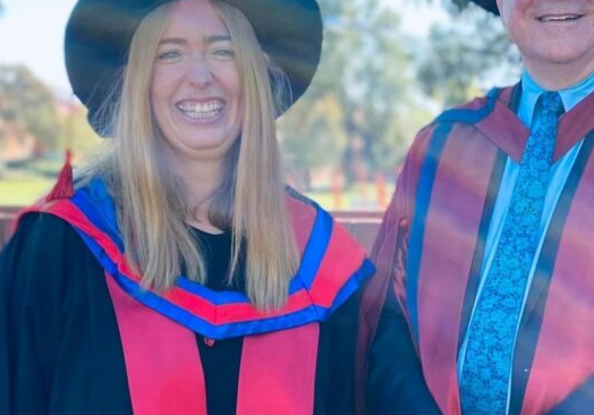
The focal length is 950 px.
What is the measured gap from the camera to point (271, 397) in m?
2.07

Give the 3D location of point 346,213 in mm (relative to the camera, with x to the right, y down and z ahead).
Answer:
(171, 21, 3281)

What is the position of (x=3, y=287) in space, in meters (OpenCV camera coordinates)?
(-0.62, 0.17, 2.08)

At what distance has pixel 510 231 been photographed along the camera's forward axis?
2.11 meters

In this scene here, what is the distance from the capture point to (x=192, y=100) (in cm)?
216

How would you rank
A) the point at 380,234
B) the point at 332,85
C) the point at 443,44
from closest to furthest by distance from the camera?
1. the point at 380,234
2. the point at 443,44
3. the point at 332,85

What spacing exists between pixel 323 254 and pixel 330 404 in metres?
0.34

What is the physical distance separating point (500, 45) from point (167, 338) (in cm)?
975

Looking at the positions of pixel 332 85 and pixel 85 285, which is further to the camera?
pixel 332 85

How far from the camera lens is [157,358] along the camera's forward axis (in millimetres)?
2018

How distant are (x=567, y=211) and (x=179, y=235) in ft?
2.81

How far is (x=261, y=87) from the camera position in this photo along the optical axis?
2.20m

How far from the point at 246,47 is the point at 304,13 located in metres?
0.23

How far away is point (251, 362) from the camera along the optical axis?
2.07 m

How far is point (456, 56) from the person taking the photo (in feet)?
44.9

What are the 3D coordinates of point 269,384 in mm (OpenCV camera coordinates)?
(-58, 382, 2078)

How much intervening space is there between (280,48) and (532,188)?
2.36 feet

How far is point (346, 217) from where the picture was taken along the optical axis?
3.25 m

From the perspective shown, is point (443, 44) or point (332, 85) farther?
point (332, 85)

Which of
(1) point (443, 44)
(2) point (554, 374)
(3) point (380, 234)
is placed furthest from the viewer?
(1) point (443, 44)

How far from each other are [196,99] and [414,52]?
19.0 metres

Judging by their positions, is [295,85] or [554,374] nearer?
[554,374]

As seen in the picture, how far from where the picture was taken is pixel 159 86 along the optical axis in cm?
217
